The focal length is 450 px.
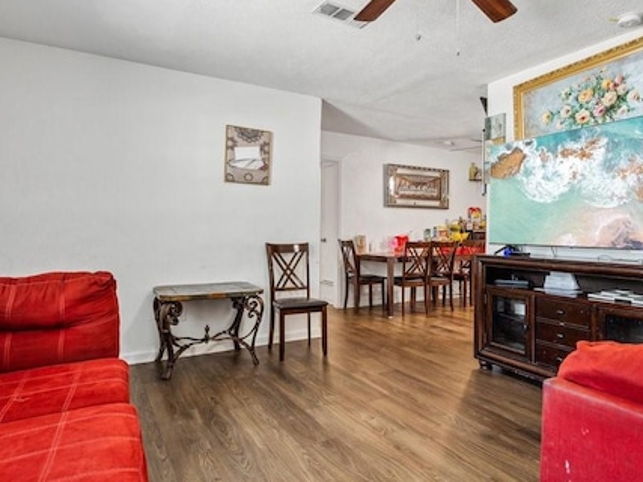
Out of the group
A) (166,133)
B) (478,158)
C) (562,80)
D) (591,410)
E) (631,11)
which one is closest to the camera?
(591,410)

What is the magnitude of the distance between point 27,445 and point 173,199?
2.78 metres

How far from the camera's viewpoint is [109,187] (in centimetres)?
382

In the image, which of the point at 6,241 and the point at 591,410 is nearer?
the point at 591,410

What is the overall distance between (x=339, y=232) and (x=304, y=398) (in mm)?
3488

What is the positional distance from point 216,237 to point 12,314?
209 cm

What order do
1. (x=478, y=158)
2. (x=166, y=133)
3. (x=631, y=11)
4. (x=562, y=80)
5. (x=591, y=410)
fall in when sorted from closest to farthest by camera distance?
(x=591, y=410)
(x=631, y=11)
(x=562, y=80)
(x=166, y=133)
(x=478, y=158)

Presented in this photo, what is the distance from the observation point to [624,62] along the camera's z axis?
108 inches

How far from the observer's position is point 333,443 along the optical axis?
2.35 metres

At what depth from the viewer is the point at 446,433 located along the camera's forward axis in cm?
238

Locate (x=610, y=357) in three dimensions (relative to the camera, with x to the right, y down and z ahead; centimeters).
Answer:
(58, 24, 85)

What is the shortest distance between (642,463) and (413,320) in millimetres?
4646

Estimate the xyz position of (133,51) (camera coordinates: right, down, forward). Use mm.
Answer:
(-1417, -1459, 3605)

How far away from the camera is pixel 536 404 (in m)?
2.67

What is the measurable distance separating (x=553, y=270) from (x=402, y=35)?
1919mm

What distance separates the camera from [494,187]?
3.58 metres

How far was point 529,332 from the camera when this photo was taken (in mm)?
3004

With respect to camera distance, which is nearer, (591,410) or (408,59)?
(591,410)

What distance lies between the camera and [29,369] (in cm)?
219

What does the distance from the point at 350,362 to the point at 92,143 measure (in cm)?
266

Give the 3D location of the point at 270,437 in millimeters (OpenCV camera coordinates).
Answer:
(-246, 1010, 2455)

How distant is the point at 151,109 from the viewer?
12.9 feet

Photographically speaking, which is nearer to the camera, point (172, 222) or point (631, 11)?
point (631, 11)
